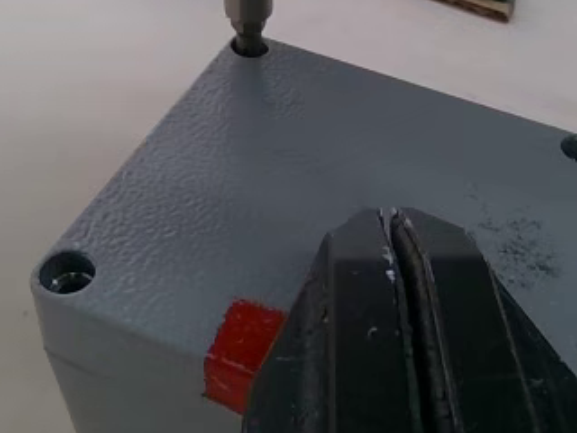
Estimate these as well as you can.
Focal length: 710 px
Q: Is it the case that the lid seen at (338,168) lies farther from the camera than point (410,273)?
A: yes
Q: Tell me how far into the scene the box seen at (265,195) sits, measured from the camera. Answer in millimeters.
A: 117 millimeters
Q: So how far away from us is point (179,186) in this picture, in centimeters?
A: 11.5 centimeters
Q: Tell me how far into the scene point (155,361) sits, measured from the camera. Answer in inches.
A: 4.1 inches
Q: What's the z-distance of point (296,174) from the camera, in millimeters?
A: 122 millimeters
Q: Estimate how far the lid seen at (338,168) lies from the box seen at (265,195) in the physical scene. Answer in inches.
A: 0.5 inches
